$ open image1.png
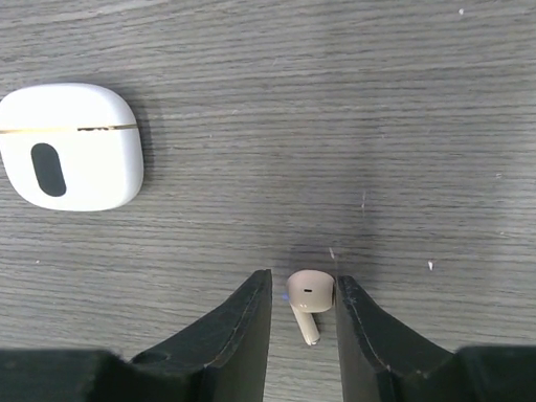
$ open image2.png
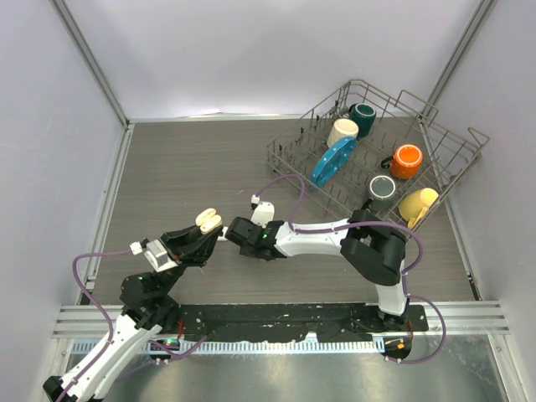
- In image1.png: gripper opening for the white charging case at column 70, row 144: 50 mm
